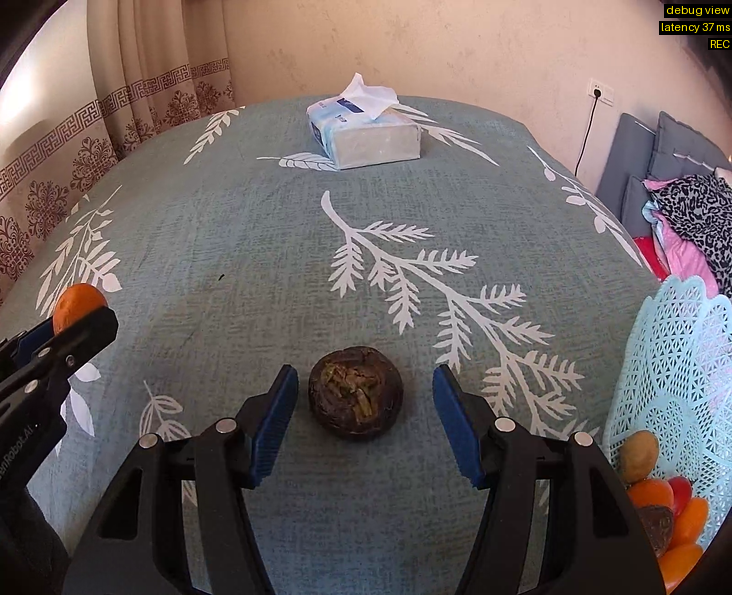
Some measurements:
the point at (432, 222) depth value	19.9 centimetres
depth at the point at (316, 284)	16.4 centimetres
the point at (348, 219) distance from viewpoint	20.1 centimetres
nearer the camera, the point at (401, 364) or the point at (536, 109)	the point at (401, 364)
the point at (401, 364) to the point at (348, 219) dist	11.7 centimetres
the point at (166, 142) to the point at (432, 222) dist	47.6 centimetres
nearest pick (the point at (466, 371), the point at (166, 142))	the point at (466, 371)
